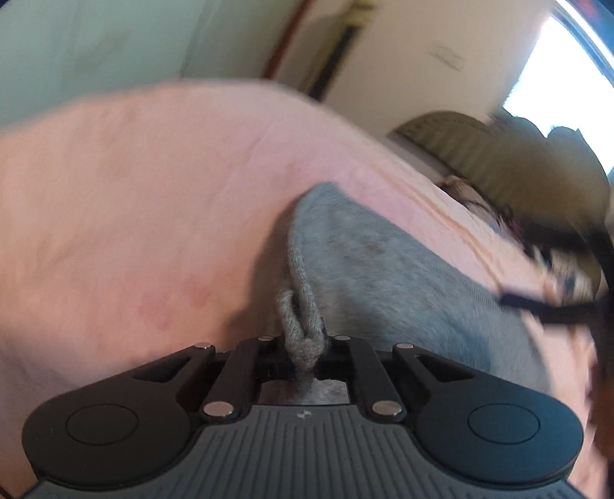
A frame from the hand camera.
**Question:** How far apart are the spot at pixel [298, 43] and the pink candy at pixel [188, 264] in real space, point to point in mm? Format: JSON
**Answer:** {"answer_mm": null}

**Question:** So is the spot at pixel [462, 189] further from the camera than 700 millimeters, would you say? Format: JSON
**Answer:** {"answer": true}

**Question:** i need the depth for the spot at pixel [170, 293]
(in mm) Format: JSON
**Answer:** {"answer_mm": 163}

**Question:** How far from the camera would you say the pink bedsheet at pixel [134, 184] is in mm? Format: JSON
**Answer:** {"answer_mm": 206}

